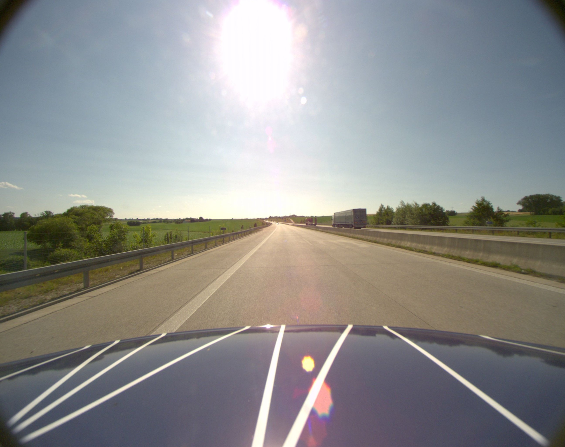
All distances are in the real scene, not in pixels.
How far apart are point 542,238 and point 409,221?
69.6ft

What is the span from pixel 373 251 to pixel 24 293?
12025mm

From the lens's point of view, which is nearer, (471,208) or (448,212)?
(471,208)

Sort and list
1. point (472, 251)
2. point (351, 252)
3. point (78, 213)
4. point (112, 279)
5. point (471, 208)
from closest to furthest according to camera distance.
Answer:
point (112, 279)
point (472, 251)
point (351, 252)
point (471, 208)
point (78, 213)

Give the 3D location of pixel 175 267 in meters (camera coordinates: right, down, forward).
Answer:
(-4.42, 1.72, 8.13)

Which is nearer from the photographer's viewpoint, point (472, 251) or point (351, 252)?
point (472, 251)

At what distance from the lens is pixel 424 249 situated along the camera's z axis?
9.38 meters

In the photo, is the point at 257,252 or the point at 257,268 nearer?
the point at 257,268

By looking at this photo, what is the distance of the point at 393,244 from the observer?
11950 mm

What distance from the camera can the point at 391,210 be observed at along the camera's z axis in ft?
154

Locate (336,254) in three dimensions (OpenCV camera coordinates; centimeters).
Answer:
(273, 146, 1018)

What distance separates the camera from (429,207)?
33549mm

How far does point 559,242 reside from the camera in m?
12.6

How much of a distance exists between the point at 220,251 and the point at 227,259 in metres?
3.12

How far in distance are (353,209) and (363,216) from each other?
2809 millimetres

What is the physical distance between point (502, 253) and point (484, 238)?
13857mm

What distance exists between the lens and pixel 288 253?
35.7 feet

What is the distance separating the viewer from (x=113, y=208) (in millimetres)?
65277

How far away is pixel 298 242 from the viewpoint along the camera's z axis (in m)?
16.3

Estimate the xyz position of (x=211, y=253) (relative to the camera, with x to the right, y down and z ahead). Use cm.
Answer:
(-438, 165, 1198)

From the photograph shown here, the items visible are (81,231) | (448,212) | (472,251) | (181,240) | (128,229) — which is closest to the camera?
(472,251)

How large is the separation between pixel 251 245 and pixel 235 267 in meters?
7.41

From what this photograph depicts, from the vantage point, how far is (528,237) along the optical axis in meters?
16.0
